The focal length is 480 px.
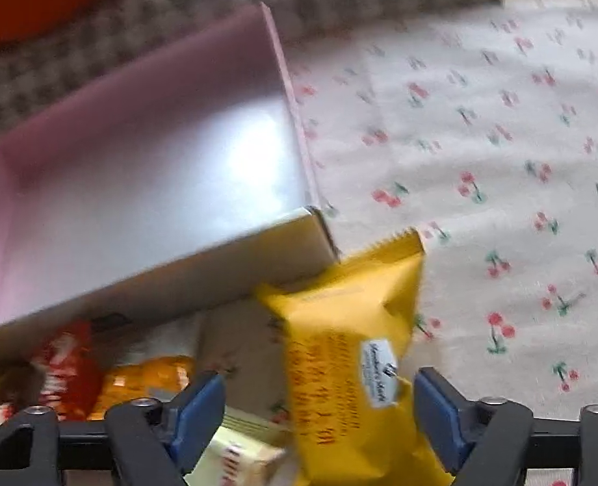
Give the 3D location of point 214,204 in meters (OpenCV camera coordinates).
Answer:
(-0.049, -0.022, 0.280)

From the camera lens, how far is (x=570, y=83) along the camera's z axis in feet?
0.83

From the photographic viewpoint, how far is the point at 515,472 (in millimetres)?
66

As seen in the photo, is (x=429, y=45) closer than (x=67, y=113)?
Yes

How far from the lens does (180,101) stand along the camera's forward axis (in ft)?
1.15

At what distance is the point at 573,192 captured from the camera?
215 mm

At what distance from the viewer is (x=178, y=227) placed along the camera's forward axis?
0.915ft

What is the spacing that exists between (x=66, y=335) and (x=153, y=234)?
8.4cm

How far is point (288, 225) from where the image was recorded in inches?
7.89

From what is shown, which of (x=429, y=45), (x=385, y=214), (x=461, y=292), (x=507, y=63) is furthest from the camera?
(x=429, y=45)

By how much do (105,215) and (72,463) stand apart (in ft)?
0.82

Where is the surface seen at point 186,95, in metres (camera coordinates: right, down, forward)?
(-0.086, -0.113, 0.351)

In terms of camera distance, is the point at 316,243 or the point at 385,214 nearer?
the point at 316,243

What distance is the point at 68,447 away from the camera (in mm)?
81

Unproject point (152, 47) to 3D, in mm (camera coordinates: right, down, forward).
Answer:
(-120, -159, 361)

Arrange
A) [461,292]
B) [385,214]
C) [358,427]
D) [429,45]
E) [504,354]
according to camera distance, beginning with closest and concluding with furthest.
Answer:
[358,427] < [504,354] < [461,292] < [385,214] < [429,45]

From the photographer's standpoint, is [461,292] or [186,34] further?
[186,34]

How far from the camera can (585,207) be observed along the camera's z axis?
0.21 meters

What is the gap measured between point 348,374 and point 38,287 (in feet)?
0.77

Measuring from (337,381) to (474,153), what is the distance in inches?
5.95

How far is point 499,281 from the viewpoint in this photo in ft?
0.67

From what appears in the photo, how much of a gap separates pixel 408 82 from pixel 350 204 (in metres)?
0.10

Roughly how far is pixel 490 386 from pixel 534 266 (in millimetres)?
61
